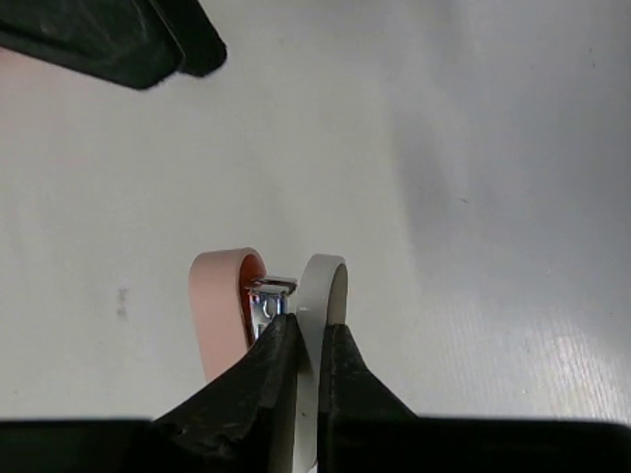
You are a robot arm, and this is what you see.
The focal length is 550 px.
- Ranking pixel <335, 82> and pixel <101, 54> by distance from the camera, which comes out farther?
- Pixel <335, 82>.
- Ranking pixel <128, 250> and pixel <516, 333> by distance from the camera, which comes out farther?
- Pixel <128, 250>.
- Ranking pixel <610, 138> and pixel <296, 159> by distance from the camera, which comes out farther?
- Pixel <296, 159>.
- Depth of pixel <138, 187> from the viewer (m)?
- It's roughly 0.412 m from the lens.
